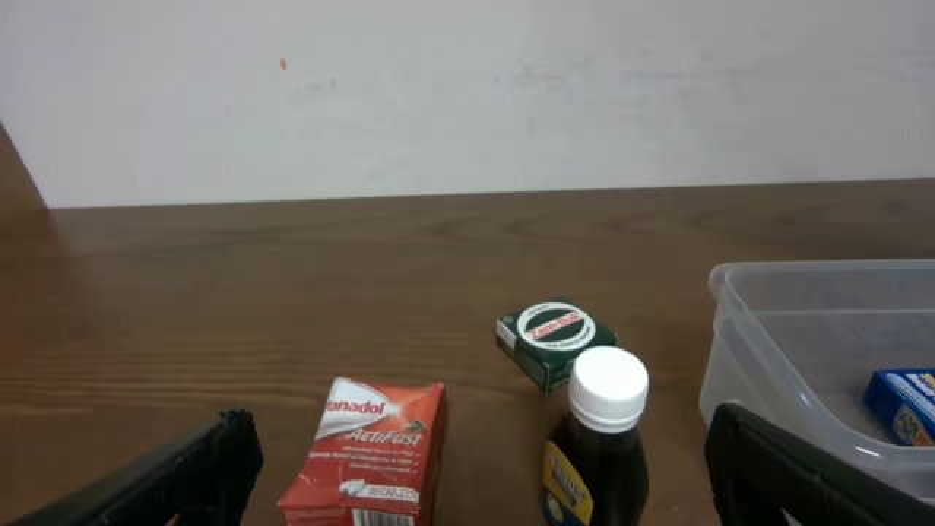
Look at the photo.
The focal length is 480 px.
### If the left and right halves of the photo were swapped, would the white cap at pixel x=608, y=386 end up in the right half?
no

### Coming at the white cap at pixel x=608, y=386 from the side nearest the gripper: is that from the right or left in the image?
left

